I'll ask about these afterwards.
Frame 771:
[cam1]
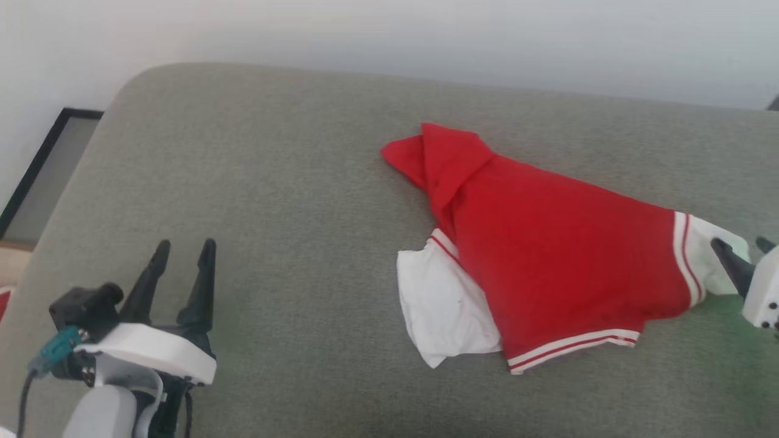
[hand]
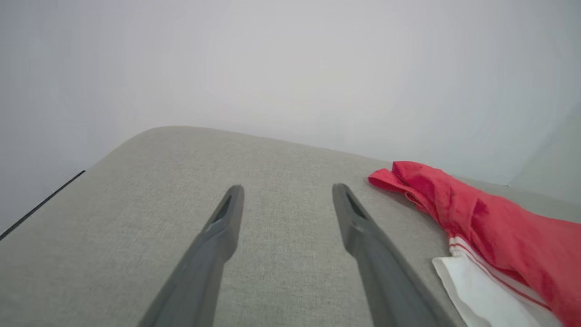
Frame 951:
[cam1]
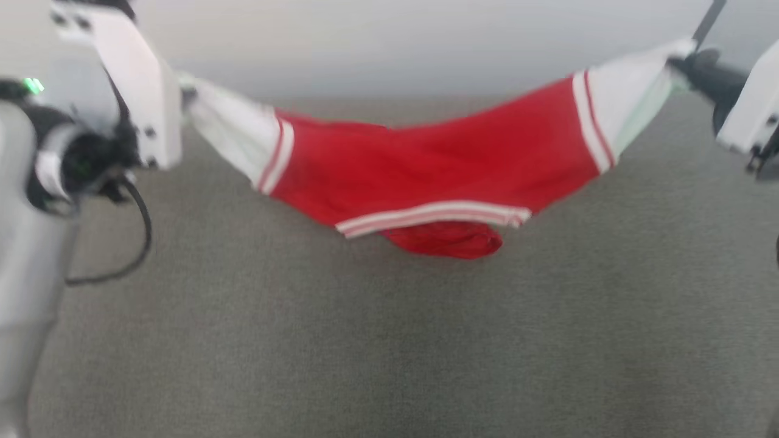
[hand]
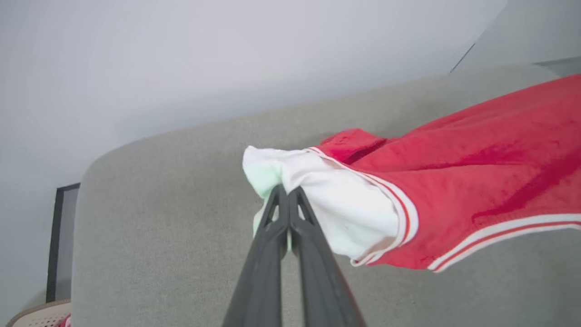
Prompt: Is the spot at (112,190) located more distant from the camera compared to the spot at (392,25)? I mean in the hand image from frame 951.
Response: No

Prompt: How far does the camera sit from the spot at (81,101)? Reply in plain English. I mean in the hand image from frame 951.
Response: The image puts the spot at (81,101) at a depth of 42.1cm.

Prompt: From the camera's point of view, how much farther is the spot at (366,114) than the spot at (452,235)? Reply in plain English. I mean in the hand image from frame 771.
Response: Taking the spot at (452,235) as the reference, the spot at (366,114) is farther away by 28.2cm.

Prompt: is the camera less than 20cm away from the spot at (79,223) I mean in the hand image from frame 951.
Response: No

